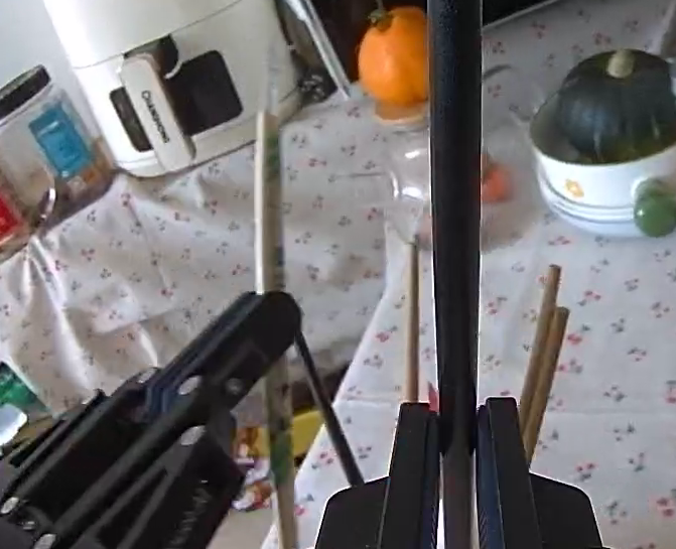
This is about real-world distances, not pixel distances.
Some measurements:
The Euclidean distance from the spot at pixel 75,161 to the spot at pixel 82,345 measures 20.4 cm.
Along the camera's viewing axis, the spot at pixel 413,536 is 8.7 cm out.
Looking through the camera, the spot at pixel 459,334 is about 11.5 cm away.
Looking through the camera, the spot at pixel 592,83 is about 49.9 cm away.
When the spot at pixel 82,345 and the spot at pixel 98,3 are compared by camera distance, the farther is the spot at pixel 82,345.
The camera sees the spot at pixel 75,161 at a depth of 76.9 cm.
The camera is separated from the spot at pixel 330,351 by 81.2 cm.
